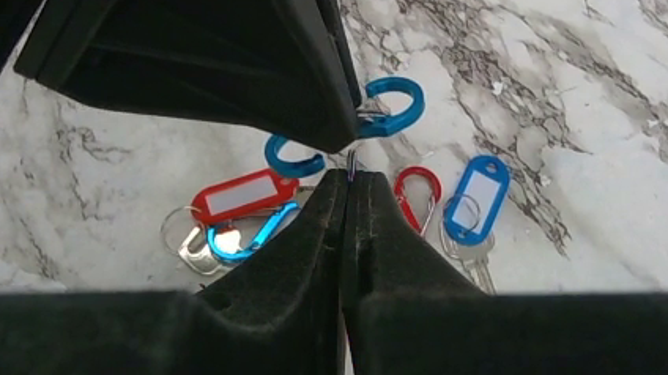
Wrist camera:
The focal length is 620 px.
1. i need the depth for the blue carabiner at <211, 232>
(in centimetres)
~26.7cm
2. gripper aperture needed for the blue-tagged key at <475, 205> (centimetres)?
~2.2cm
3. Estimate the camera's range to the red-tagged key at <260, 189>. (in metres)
~0.280m
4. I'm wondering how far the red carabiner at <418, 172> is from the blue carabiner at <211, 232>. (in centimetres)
~9.7cm
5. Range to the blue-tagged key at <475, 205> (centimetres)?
~29.1cm
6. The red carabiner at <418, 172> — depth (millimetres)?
~293mm
